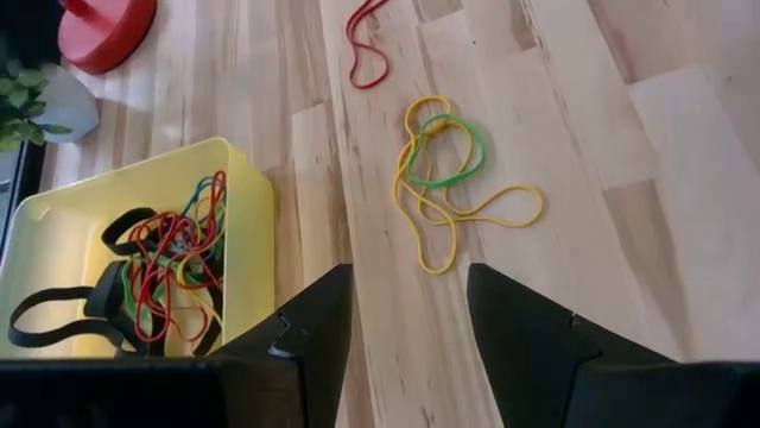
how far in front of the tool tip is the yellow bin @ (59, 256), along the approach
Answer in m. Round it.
0.26
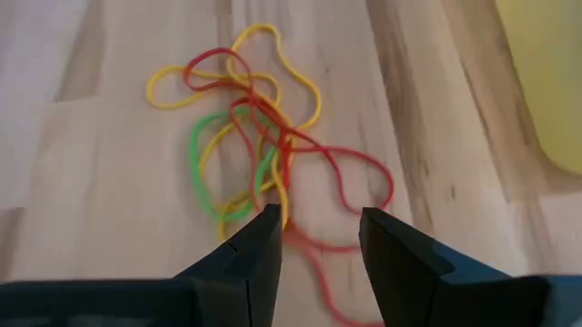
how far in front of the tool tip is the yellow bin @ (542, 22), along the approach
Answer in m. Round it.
0.09
